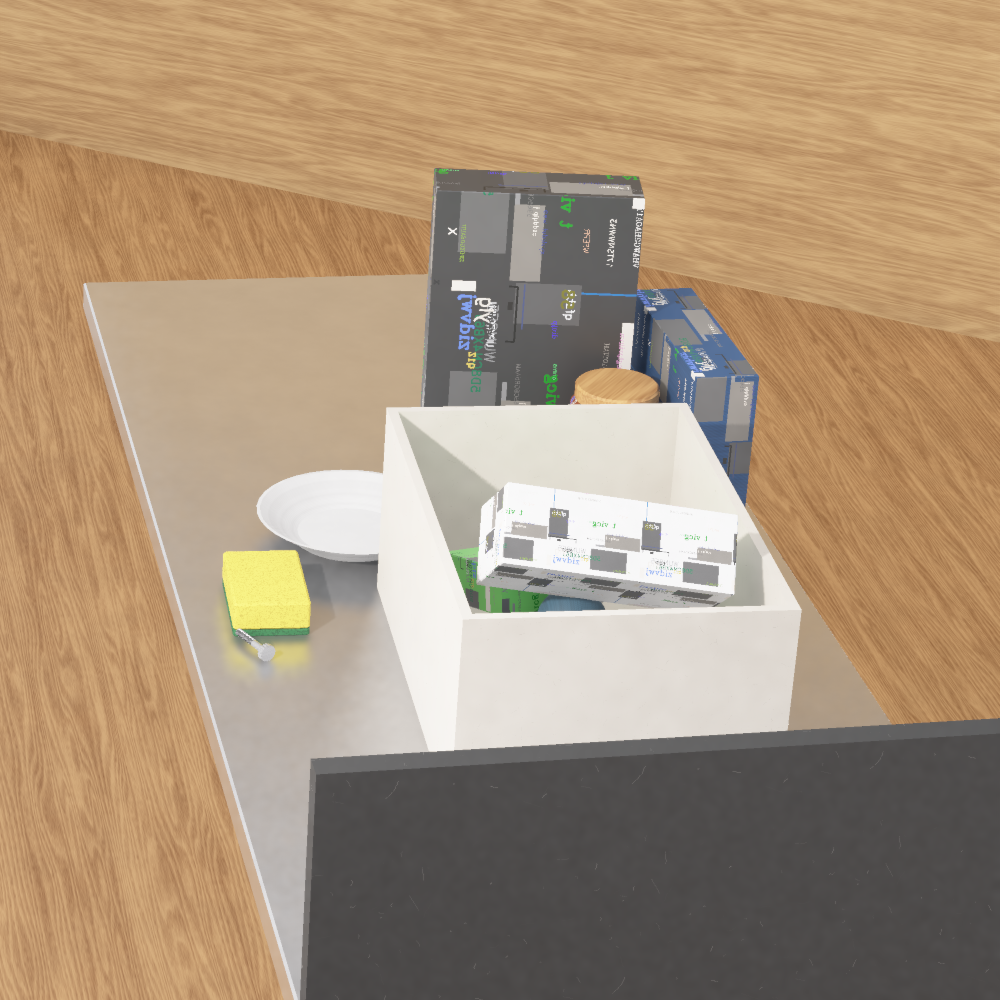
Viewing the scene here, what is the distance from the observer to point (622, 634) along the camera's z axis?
2.477 meters

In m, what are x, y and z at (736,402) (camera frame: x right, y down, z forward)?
(0.209, -0.086, 2.917)

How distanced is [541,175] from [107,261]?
2.665 metres

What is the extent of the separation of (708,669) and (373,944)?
44.0 centimetres

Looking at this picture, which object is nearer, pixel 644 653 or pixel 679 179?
pixel 644 653

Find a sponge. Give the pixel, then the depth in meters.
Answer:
(266, 593), 2.764 meters

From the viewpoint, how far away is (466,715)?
2484 mm

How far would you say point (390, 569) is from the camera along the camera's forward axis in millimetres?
2780

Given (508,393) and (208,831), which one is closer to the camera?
(508,393)

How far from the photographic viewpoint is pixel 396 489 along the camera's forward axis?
2739mm

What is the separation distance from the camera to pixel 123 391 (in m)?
3.191

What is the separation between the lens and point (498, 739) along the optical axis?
249.8 cm

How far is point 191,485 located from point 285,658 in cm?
33.5

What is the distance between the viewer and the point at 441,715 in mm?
2547

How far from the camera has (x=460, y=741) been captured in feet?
8.178

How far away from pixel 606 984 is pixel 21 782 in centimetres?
190.4

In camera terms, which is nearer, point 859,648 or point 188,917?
point 188,917

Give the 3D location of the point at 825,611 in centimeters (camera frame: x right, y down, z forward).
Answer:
(45.0, 15.4, 456.6)
